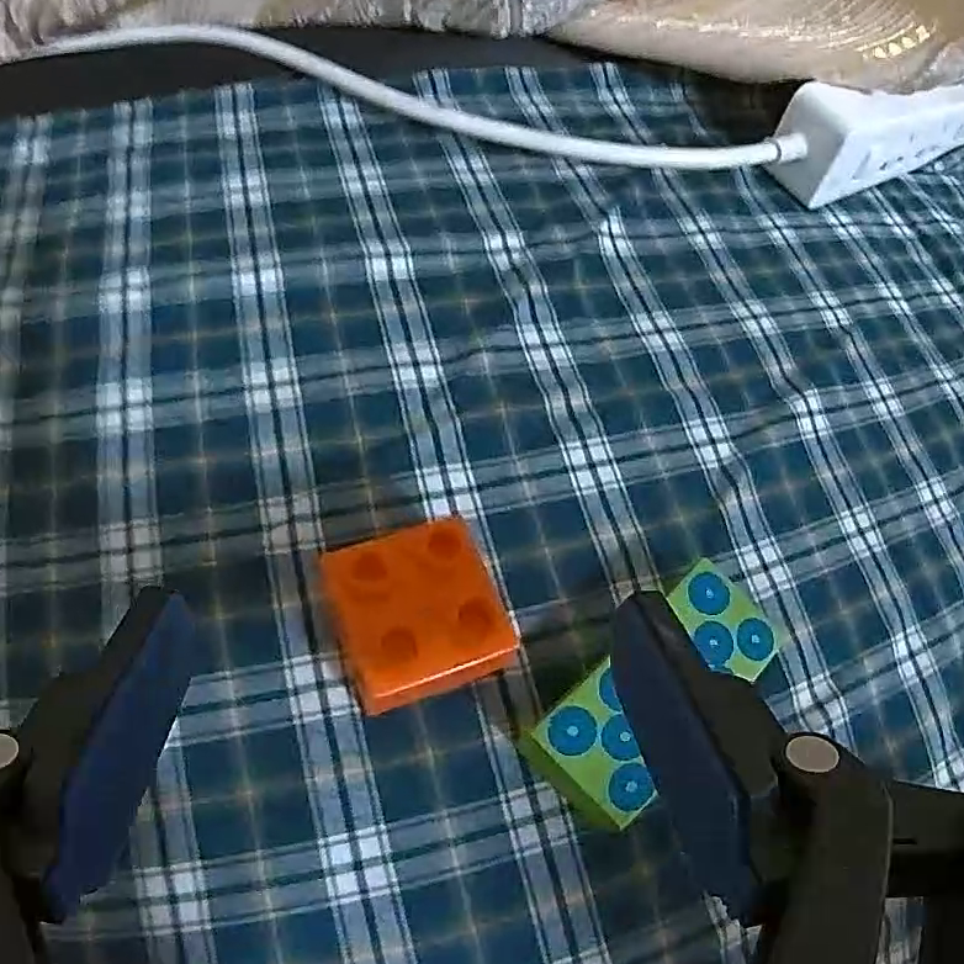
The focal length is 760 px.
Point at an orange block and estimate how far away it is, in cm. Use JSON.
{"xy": [418, 612], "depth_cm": 14.3}
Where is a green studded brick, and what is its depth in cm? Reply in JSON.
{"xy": [582, 746], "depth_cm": 13.5}
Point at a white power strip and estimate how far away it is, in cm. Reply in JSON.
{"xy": [863, 139], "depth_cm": 24.1}
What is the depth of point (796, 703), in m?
0.15
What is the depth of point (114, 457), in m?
0.18
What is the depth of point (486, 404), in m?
0.20
